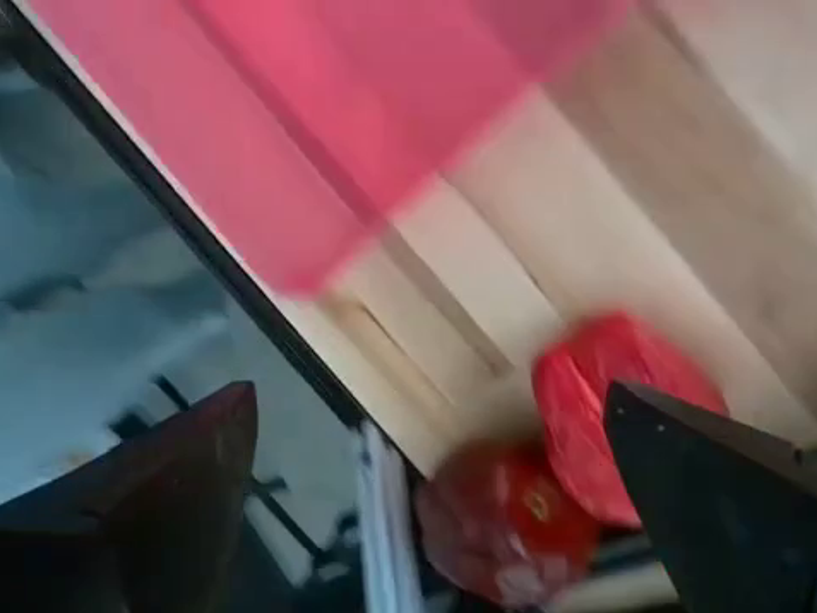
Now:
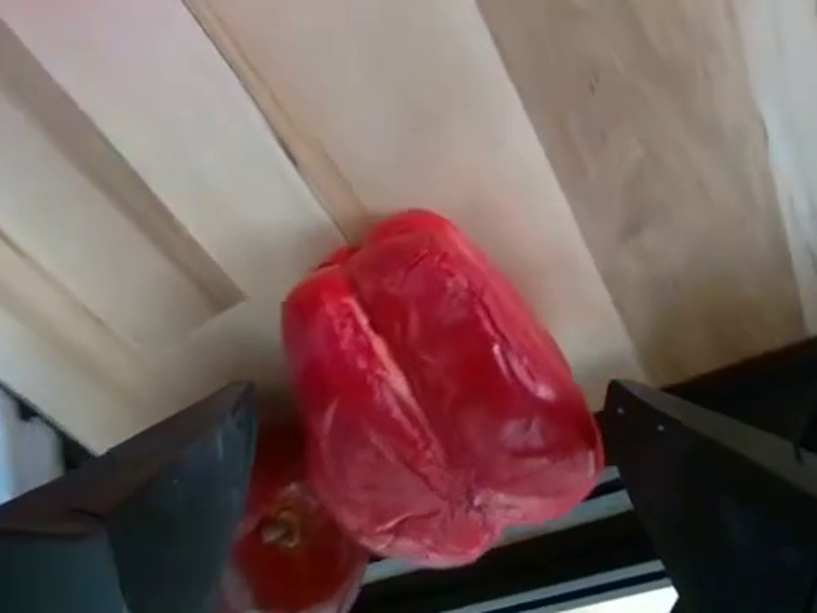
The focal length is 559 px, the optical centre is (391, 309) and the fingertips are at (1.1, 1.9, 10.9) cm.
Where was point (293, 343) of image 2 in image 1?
[539, 395]
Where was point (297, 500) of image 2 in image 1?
[544, 486]
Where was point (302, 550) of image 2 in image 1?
[548, 520]
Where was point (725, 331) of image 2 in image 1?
out of view
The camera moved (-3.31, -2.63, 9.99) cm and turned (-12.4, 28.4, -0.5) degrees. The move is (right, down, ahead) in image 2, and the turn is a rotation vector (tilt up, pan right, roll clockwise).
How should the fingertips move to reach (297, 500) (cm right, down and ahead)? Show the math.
Match in image 1: (544, 486)
Lens distortion: small
Corrected for the turn = (544, 486) rotated by (12.4, -28.4, 0.5) degrees = (258, 356)
Parallax in y = 356 - 500 = -144 px
Pixels from centre = 356 - 309 = 47 px
Depth = (focal length × move down - pixels from centre × move ahead) / parallax = (559 × (-2.63) - 47 × 9.99) / (-144) = (-1470.17 - 469.53) / (-144) = -1939.7 / (-144) = 13.5 cm
Right of the camera = (x - centre x) × depth / focal length = (297 - 391) × 13.5 / 559 = -2.3 cm
Down from the camera = (y - centre y) × depth / focal length = (500 - 309) × 13.5 / 559 = 4.6 cm
From the fingertips = (right, down, depth) - fingertips = (-2.3, 4.6, 13.5) - (1.1, 1.9, 10.9) = (-3.4, 2.7, 2.6) cm
Would the fingertips close on that exact spot? no
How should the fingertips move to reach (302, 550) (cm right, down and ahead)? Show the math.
Match in image 1: (548, 520)
Lens distortion: small
Corrected for the turn = (548, 520) rotated by (12.4, -28.4, 0.5) degrees = (262, 387)
Parallax in y = 387 - 550 = -163 px
Pixels from centre = 387 - 309 = 78 px
Depth = (focal length × move down - pixels from centre × move ahead) / parallax = (559 × (-2.63) - 78 × 9.99) / (-163) = (-1470.17 - 779.22) / (-163) = -2249.39 / (-163) = 13.8 cm
Right of the camera = (x - centre x) × depth / focal length = (302 - 391) × 13.8 / 559 = -2.2 cm
Down from the camera = (y - centre y) × depth / focal length = (550 - 309) × 13.8 / 559 = 5.9 cm
From the fingertips = (right, down, depth) - fingertips = (-2.2, 5.9, 13.8) - (1.1, 1.9, 10.9) = (-3.3, 4.0, 2.9) cm
Would the fingertips close on that exact spot? no
